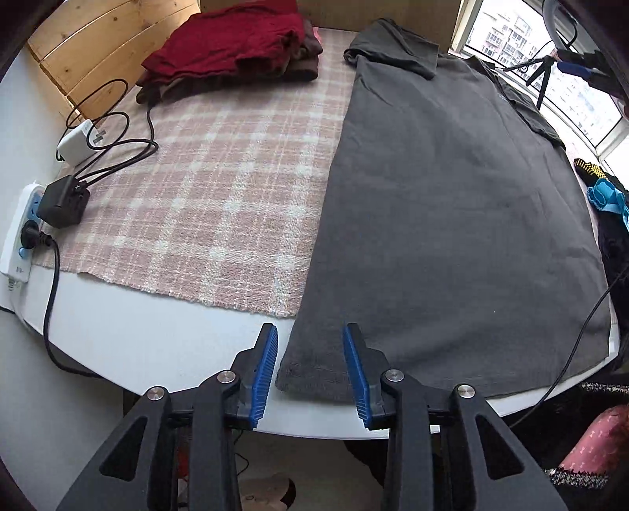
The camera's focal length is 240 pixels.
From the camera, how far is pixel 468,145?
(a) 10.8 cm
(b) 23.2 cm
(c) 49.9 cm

b

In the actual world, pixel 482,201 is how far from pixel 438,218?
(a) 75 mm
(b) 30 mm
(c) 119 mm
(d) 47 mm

a

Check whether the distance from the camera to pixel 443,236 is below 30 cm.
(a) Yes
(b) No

a

